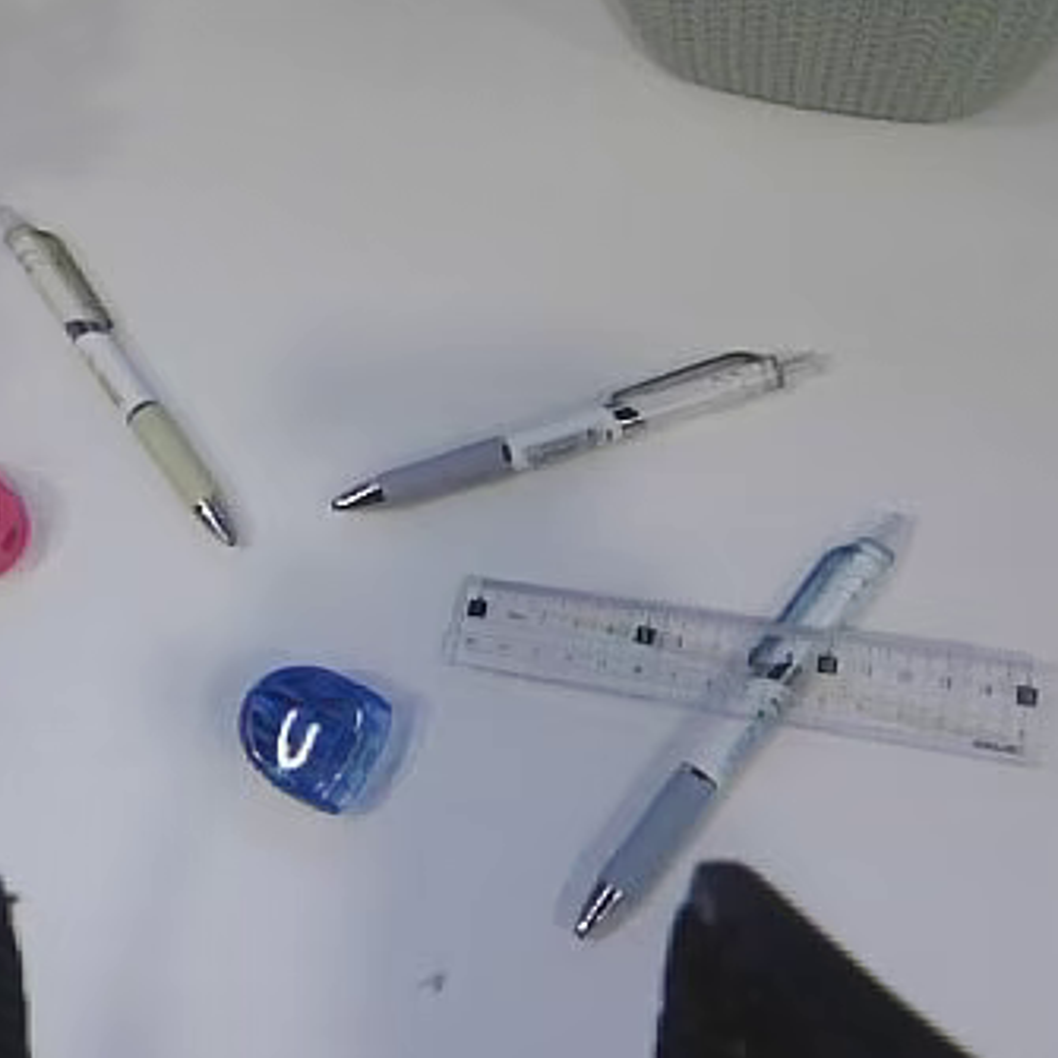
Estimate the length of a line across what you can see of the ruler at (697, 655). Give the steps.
True size ~ 16.1 cm
Edges: (456, 615), (1041, 712)
Size in pixels = sqrt((1041 - 456)**2 + (712 - 615)**2) = 593 px
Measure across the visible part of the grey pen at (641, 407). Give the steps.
True size ~ 15.0 cm
Edges: (332, 505), (811, 354)
Size in pixels = sqrt((811 - 332)**2 + (505 - 354)**2) = 502 px
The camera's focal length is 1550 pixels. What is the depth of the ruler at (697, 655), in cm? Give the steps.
Distance = focal length * true size / size in pixels = 1550 * 16.1 / 593 = 42.1 cm
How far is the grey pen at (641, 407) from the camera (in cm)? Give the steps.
Distance = focal length * true size / size in pixels = 1550 * 15.0 / 502 = 46.3 cm
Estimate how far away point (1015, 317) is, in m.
0.456
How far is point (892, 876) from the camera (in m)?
0.414
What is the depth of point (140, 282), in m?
0.512
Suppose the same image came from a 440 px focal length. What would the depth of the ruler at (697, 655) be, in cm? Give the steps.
Distance = focal length * true size / size in pixels = 440 * 16.1 / 593 = 11.9 cm
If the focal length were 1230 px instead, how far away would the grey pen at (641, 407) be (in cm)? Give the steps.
Distance = focal length * true size / size in pixels = 1230 * 15.0 / 502 = 36.8 cm
